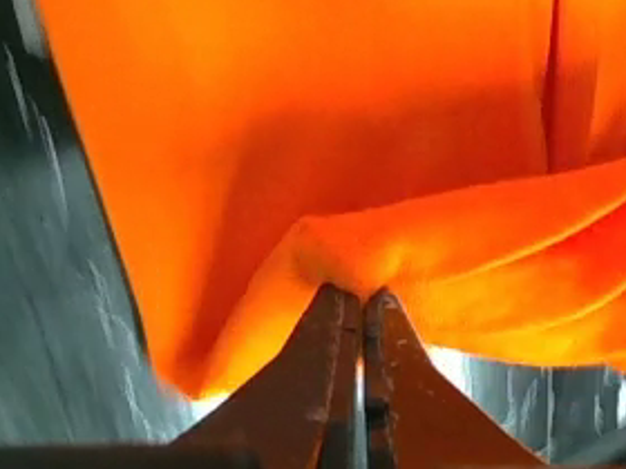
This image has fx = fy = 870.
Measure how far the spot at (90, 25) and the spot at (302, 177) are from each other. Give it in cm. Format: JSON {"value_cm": 5}
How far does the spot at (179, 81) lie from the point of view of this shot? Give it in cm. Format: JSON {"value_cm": 16}
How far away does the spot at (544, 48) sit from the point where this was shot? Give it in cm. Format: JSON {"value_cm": 20}
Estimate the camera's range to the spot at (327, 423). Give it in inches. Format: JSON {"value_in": 3}
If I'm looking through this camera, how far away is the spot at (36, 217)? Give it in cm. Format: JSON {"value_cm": 17}
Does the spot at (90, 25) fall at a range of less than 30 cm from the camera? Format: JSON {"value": true}
